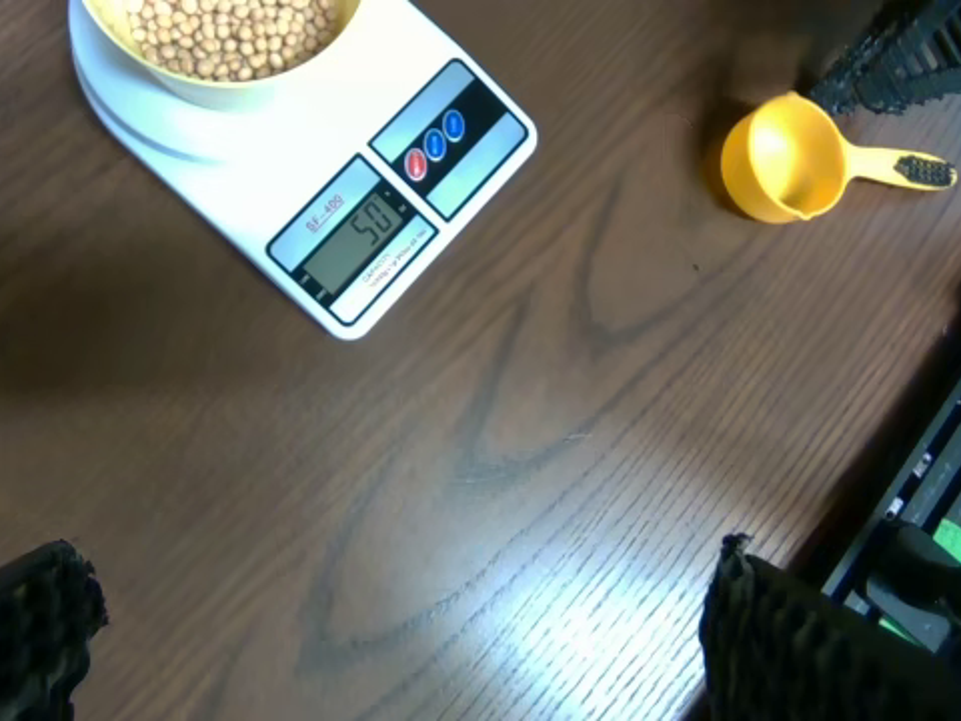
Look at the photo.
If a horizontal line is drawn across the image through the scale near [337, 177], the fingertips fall below it.
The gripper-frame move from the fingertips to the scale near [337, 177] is 34 mm to the left, 13 mm up and 251 mm forward.
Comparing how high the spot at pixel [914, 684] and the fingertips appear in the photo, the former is lower.
